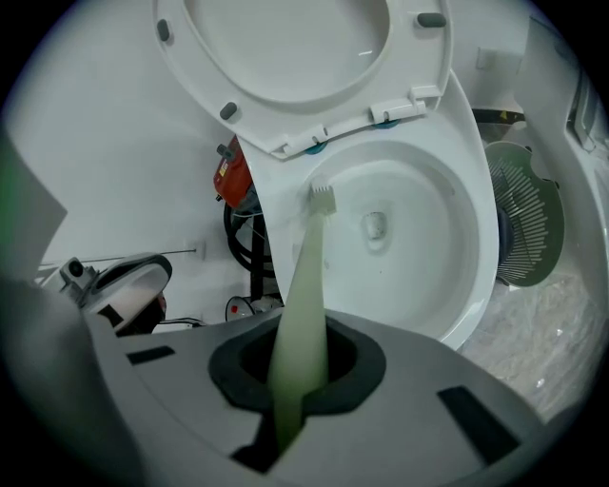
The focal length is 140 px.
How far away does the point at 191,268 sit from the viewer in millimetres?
528

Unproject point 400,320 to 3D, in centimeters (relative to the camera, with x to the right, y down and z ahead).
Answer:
(17.5, 14.5, 21.3)

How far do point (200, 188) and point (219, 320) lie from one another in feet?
2.106

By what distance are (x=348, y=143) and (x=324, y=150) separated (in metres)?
0.050

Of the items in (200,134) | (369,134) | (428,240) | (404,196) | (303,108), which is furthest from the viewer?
(200,134)

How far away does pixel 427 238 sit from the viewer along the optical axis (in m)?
0.235

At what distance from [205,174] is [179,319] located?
68.0cm

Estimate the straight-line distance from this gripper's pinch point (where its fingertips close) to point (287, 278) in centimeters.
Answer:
16.3

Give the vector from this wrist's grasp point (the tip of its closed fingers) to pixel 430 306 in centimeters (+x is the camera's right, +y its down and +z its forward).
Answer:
(22.0, 5.9, 7.6)

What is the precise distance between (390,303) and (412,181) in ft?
0.818

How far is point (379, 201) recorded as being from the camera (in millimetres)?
349

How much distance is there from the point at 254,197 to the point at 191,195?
0.364 metres

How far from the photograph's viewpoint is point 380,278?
0.307 meters

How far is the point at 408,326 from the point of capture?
19.1cm

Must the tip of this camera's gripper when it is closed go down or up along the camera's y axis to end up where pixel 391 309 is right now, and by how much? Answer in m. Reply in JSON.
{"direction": "down", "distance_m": 0.083}

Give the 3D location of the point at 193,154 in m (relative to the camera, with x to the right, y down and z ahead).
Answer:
(-0.545, -0.425, 0.547)

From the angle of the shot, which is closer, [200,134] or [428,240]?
[428,240]

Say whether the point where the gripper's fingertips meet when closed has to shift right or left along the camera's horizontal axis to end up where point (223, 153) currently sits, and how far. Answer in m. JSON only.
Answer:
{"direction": "left", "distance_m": 0.251}

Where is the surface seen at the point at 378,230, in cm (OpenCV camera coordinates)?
(23.6, -3.0, 42.6)

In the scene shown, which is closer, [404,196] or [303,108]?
[303,108]

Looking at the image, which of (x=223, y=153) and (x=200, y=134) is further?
(x=200, y=134)

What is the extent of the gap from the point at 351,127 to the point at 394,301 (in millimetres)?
338

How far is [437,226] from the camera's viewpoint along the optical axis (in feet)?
0.695

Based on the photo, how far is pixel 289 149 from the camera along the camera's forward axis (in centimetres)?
25.3

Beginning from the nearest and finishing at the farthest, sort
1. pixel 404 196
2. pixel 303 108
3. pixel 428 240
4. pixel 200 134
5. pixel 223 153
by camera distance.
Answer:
1. pixel 303 108
2. pixel 428 240
3. pixel 404 196
4. pixel 223 153
5. pixel 200 134

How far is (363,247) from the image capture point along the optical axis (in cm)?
38.7

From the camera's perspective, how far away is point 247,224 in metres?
0.787
